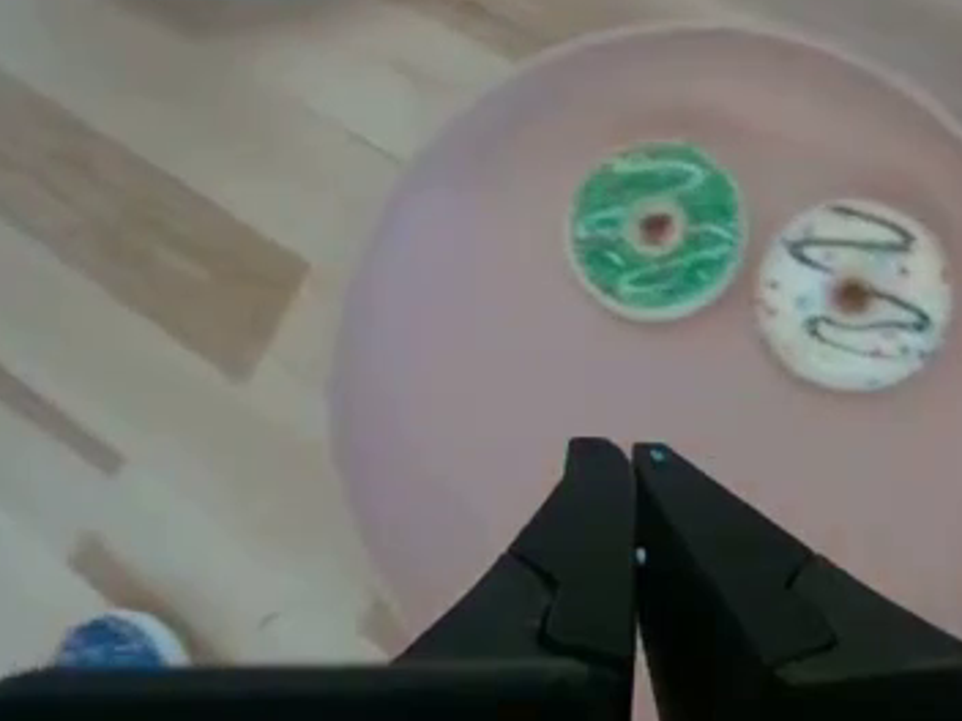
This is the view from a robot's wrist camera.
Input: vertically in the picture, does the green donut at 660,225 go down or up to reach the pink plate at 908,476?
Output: down
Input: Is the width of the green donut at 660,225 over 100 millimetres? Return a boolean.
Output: false
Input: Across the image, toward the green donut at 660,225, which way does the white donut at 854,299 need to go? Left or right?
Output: left
